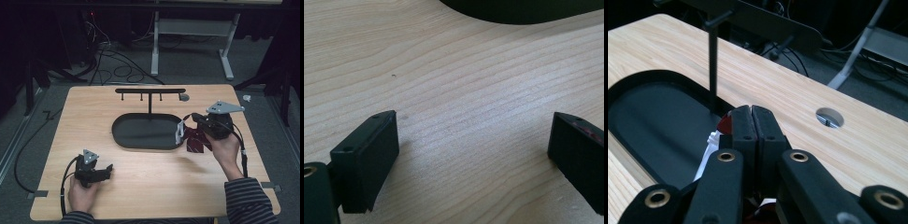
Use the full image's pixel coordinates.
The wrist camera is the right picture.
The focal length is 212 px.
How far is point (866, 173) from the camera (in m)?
0.304
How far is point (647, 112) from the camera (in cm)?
35.1
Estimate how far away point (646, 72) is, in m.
0.382
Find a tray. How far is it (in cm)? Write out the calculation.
Position in the image: (649, 116)
Edge pixels: (630, 154), (701, 87)
Size in pixels = √((701 − 630)² + (154 − 87)²) = 98 px
Real size ≈ 15.7 cm
Depth = focal length × real size / size in pixels = 212 × 15.7 / 98 = 34.0 cm
